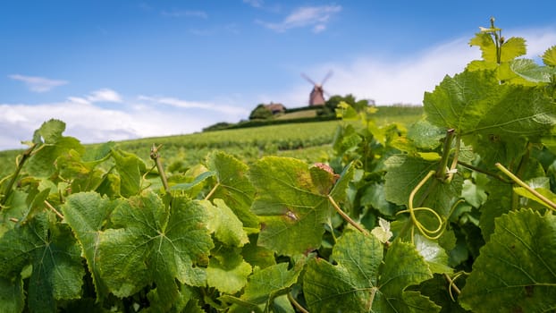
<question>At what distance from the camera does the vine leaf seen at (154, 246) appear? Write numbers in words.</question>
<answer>Sixty centimetres</answer>
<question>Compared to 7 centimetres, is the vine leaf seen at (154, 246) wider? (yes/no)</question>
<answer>Yes</answer>
